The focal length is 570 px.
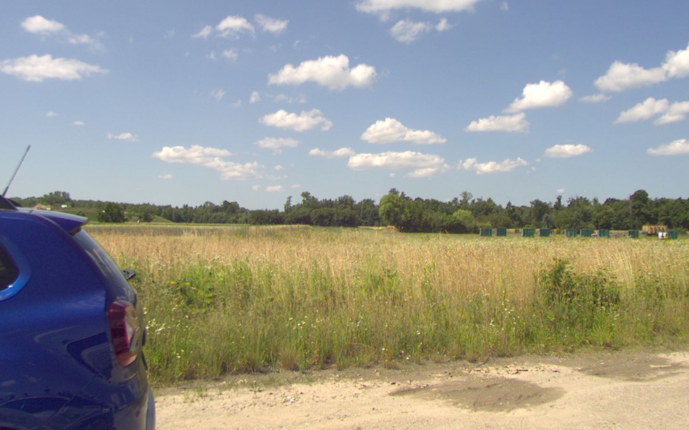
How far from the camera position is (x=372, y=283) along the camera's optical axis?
29.3 ft

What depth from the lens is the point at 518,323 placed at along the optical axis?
7.88 m

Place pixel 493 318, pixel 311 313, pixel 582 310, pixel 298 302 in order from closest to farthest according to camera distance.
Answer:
1. pixel 311 313
2. pixel 493 318
3. pixel 298 302
4. pixel 582 310

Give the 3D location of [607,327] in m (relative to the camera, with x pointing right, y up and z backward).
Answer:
(3.65, -1.52, -8.17)

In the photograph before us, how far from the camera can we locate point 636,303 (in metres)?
9.29

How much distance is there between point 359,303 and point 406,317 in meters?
0.61

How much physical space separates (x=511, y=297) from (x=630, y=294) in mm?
3502

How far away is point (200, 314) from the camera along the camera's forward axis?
712 centimetres

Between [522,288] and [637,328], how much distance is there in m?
1.75

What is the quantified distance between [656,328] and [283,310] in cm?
563

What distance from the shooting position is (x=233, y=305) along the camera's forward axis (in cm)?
704

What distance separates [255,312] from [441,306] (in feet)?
8.48

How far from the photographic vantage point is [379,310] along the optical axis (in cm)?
738

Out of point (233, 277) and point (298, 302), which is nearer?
point (298, 302)

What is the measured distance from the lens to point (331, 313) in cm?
786

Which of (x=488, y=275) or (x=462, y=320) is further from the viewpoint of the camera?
(x=488, y=275)

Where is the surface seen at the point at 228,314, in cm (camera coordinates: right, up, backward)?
(-136, -112, -655)

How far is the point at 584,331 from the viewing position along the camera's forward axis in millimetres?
8081

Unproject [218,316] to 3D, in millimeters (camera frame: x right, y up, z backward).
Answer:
(-1477, -1139, -6531)

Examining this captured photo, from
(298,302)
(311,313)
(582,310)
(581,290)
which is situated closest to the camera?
(311,313)

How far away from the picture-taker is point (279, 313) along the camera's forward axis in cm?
726

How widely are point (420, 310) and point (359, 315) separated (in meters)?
1.14

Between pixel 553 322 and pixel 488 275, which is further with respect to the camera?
pixel 488 275
